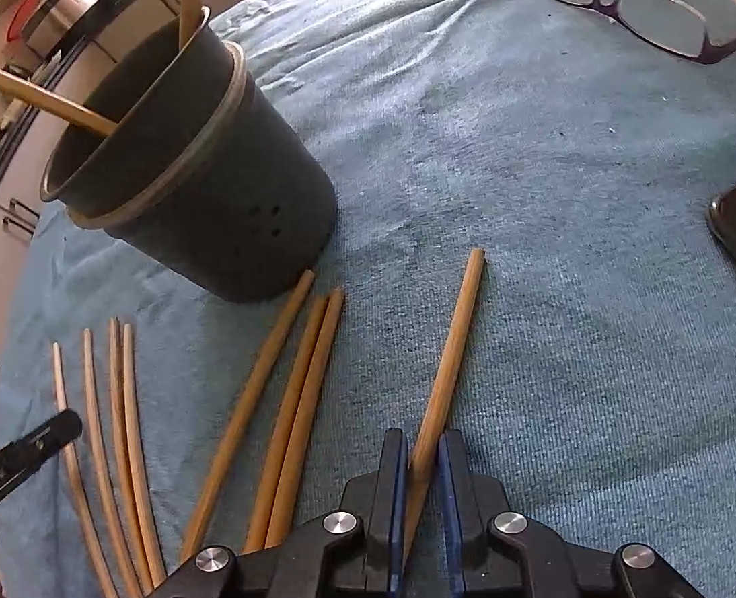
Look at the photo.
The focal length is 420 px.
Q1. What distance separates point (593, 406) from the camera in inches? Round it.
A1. about 4 inches

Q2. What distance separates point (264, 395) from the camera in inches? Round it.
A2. about 6 inches

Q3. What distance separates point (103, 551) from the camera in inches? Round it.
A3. about 7 inches

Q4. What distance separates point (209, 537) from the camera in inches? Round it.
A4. about 6 inches

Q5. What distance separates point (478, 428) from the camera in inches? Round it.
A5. about 5 inches

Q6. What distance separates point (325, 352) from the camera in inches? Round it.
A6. about 6 inches

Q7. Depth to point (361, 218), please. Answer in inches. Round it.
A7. about 7 inches

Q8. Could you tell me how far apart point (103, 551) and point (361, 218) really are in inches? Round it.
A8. about 9 inches

